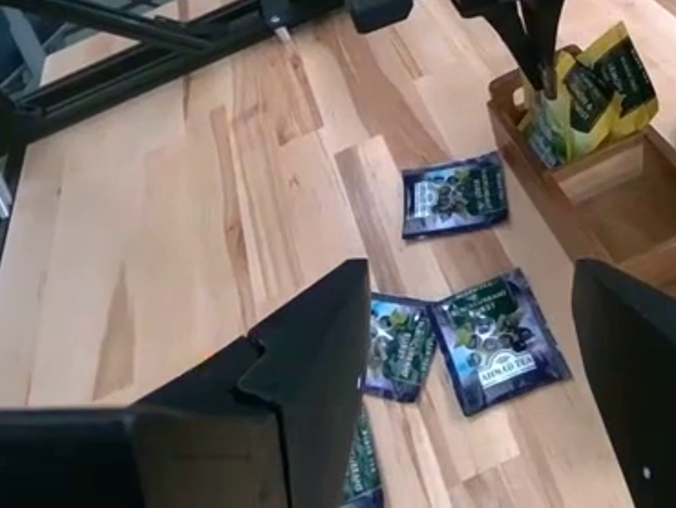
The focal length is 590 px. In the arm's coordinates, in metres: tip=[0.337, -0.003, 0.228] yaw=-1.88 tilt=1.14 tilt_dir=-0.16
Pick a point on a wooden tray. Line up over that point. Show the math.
Wooden tray: at (636, 214)
Where the gripper would land: below the picture
Offset right in the picture ≈ 0.056 m
Offset up in the picture ≈ 0.180 m
Picture right, in the arm's axes = (cos(yaw), sin(yaw)) = (cos(-1.88), sin(-1.88)) = (-0.304, -0.953)
Picture up, in the arm's axes = (-sin(yaw), cos(yaw)) = (0.953, -0.304)
Move = offset right × picture right + offset up × picture up = 0.056 × (-0.304, -0.953) + 0.180 × (0.953, -0.304) = (0.155, -0.108) m
New position = tip + move = (0.337, -0.003) + (0.155, -0.108) = (0.492, -0.111) m
Length of the move = √(0.155² + (-0.108)²) = 0.189 m
Lined up before moving (within 0.02 m)? 0.189 ≥ 0.02, so no
